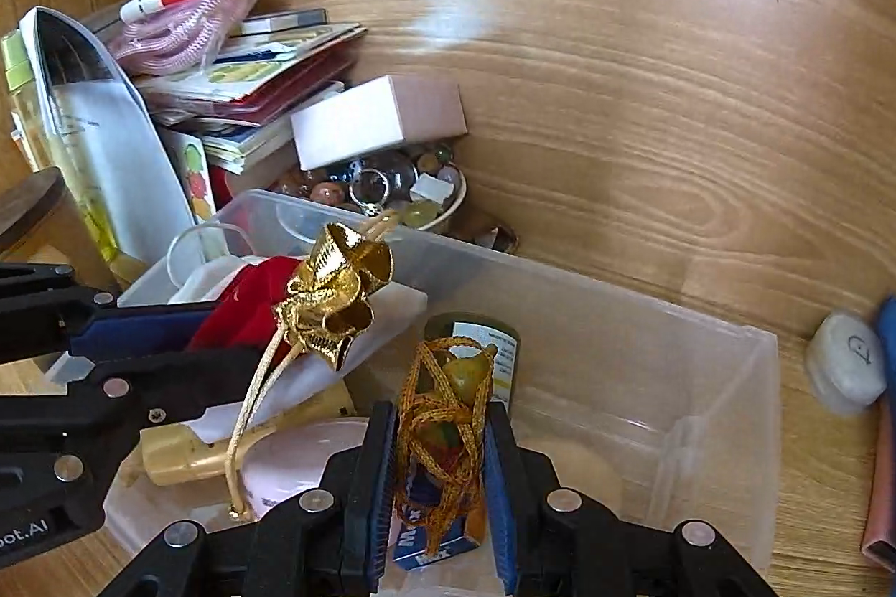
Q1. Cropping in from just one edge, from which edge, top or bottom, would the white eraser-like block @ (387, 111) survive longer than the gold bow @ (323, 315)?
A1. bottom

Q2. After a quarter turn clockwise of the image, which of the gold bow or the white eraser-like block @ (387, 111) lies closer to the left edge?
A2. the gold bow

Q3. When painting this scene from back to front, would the white eraser-like block @ (387, 111) be painted after the gold bow?
A3. no

